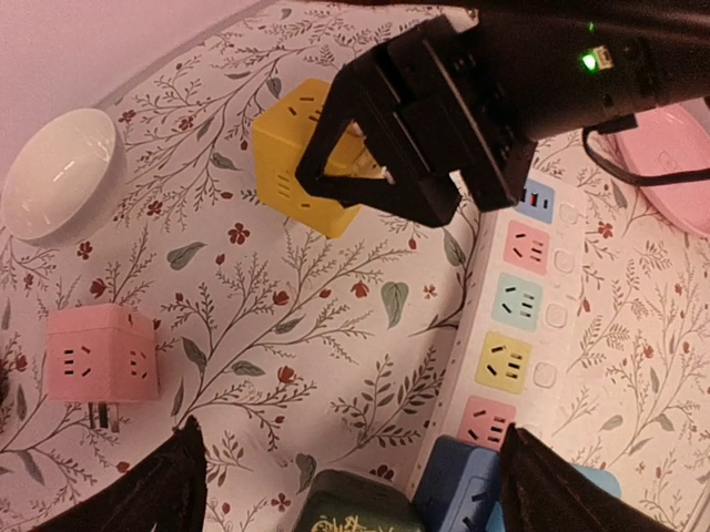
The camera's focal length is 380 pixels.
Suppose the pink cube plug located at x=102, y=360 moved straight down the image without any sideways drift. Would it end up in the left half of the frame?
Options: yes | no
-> yes
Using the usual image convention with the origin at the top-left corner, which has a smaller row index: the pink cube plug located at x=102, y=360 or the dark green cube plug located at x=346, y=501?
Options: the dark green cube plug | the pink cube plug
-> the pink cube plug
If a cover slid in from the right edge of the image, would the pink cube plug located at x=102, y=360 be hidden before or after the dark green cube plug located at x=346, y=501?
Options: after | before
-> after
